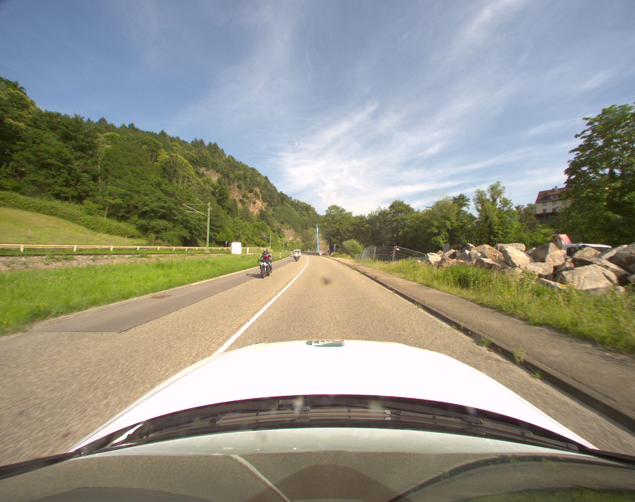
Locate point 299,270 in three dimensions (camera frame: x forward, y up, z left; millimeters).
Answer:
(18383, -1627, 1759)

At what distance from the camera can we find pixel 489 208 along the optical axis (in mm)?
31397

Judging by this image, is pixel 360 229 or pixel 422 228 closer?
pixel 422 228

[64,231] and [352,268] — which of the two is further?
[64,231]

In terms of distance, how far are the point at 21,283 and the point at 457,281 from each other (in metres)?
15.4

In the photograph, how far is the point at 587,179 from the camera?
20.5 meters

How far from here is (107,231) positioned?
3950 cm

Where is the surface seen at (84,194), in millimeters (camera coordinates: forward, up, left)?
(45952, 10543, 45946)

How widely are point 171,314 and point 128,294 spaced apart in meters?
3.43

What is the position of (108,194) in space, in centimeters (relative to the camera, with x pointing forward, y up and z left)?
(4551, 1051, 4087)

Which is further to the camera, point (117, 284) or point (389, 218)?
point (389, 218)

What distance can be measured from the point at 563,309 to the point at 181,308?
343 inches

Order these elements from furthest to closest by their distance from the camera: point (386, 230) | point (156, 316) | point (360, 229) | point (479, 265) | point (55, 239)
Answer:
point (360, 229), point (386, 230), point (55, 239), point (479, 265), point (156, 316)

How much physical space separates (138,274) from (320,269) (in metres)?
11.9

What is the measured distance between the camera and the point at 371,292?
27.7ft

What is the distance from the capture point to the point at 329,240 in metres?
79.1

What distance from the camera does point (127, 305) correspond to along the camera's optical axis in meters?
7.00

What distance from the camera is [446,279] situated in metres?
9.47

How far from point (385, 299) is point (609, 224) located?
84.6 feet

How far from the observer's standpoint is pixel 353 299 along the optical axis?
7.36 metres

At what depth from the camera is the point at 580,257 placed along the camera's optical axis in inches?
298

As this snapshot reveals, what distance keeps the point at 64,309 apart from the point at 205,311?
3101mm

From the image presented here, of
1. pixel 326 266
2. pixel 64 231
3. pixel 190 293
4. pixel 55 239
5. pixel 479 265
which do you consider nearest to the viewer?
pixel 190 293
